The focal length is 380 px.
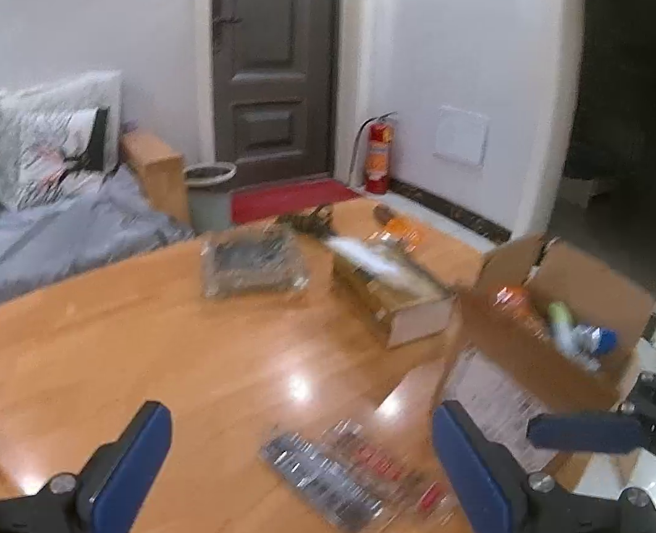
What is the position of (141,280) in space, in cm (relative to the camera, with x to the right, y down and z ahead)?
(-30.0, 1.9, 56.1)

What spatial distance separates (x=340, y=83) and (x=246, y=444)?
2.38 metres

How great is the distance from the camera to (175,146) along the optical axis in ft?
5.54

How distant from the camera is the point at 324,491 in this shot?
0.930 ft

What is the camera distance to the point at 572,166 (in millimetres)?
2759

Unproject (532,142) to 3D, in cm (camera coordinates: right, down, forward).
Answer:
(97.6, -60.9, 155.7)

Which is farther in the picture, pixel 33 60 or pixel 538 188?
pixel 538 188

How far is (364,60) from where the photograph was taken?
208.3cm

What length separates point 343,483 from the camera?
0.951ft

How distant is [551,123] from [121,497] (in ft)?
6.22

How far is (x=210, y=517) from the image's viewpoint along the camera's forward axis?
0.26m

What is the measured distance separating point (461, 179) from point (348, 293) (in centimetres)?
169.5

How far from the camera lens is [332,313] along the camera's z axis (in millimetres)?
519

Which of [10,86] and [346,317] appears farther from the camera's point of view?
[10,86]

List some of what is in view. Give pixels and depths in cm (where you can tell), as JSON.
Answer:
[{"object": "open cardboard box", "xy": [539, 354], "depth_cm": 23.4}, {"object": "smaller cardboard box", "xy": [391, 286], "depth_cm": 46.1}, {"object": "wooden table", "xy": [180, 378], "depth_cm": 39.3}, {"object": "clear tray", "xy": [251, 264]}]

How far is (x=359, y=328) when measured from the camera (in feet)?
1.62

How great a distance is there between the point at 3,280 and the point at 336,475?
3.277ft
